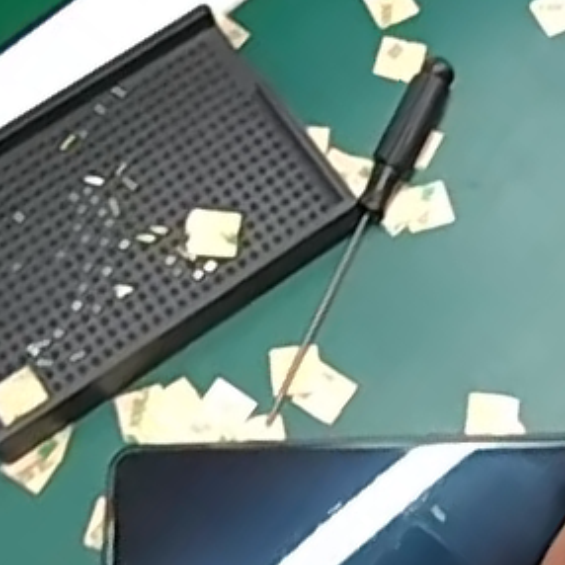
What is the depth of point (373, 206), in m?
0.37
